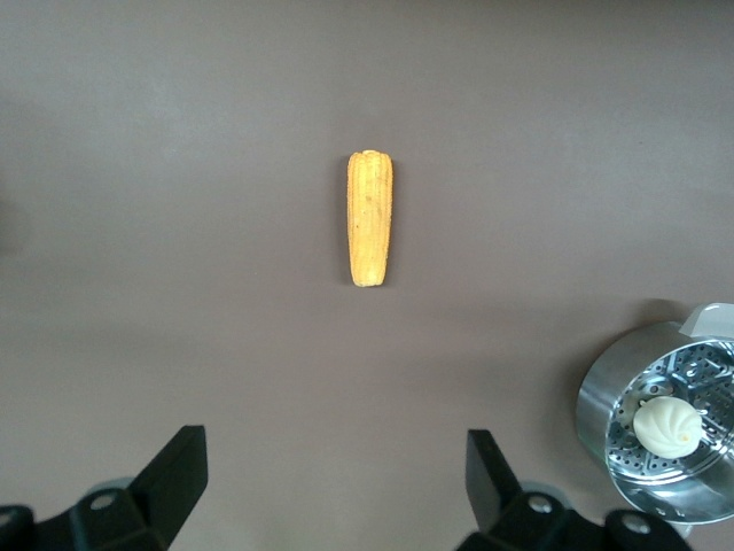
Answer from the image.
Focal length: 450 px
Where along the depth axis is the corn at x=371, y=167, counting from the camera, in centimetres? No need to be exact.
About 49 cm
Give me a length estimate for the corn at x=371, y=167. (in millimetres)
About 152 mm
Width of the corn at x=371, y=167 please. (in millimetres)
About 48 mm
